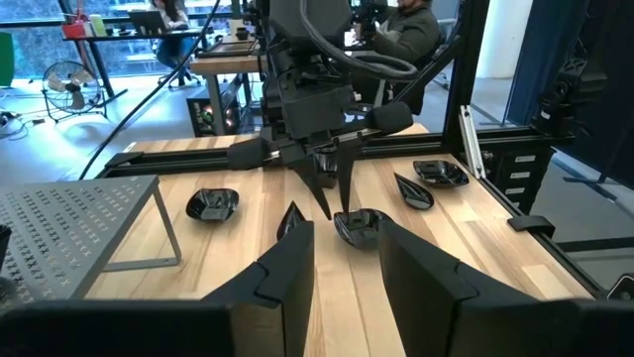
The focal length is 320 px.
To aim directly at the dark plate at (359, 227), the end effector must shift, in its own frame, down.
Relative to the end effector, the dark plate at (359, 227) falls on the right.
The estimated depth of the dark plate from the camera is 466 millimeters.
